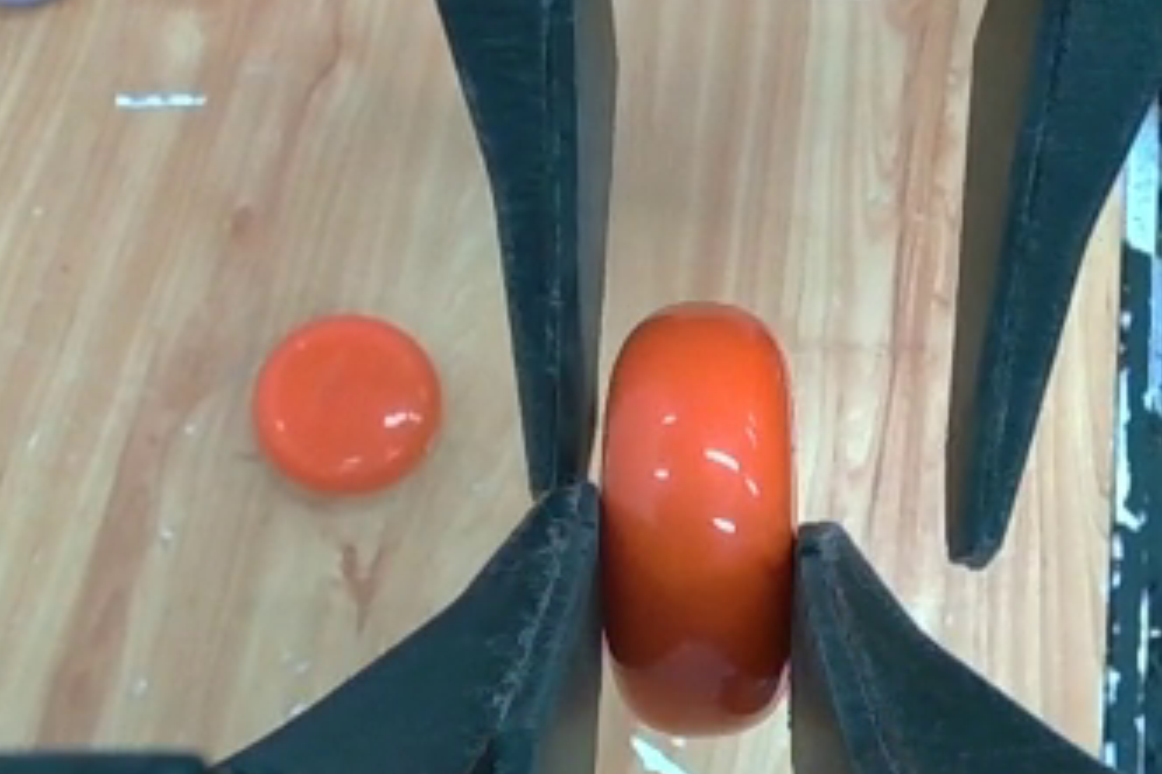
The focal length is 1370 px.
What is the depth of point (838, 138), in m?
0.425
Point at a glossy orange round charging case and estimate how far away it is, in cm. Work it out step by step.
Location: (698, 436)
Opposite edges: (698, 306), (698, 733)
Apparent size = 733 − 306 = 427 px
Physical size ≈ 4.5 cm
Distance from the camera = focal length × physical size / apparent size = 1370 × 4.5 / 427 = 14.4 cm
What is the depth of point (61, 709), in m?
0.342
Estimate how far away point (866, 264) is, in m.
0.410
